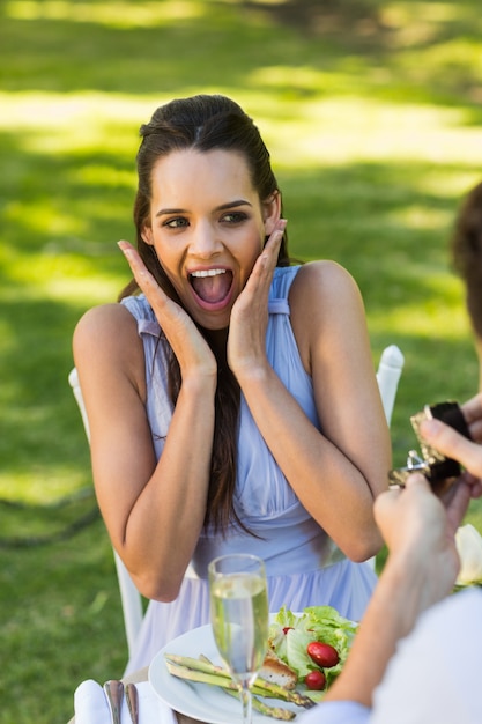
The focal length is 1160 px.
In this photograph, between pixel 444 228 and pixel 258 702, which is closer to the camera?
pixel 258 702

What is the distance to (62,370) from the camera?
751 cm

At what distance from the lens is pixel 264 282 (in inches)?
122

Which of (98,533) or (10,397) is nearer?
(98,533)

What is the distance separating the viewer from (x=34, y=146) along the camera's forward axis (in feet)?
40.2

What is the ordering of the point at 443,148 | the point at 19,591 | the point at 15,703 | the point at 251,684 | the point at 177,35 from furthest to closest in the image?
the point at 177,35
the point at 443,148
the point at 19,591
the point at 15,703
the point at 251,684

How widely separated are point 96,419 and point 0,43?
603 inches

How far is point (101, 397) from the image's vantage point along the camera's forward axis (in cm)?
307

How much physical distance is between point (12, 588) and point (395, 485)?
3514 mm

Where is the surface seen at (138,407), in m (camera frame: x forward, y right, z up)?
(3.11, -0.28, -0.12)

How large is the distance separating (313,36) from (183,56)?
7.54 ft

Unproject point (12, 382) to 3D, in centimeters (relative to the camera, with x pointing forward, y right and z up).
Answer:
(745, -147, -13)

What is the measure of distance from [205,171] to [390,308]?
511 cm

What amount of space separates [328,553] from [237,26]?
52.5 ft

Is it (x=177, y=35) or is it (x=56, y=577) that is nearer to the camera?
(x=56, y=577)

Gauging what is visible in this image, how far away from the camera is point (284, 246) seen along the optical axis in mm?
3475

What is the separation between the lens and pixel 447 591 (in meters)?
1.89

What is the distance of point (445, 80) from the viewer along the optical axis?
1455 centimetres

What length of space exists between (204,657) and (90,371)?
3.35 feet

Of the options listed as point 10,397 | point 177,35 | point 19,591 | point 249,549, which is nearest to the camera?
point 249,549

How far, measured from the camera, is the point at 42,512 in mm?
5871

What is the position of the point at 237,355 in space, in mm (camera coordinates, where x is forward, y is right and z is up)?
(3039, -9, 17)

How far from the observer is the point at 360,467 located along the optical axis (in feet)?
9.78
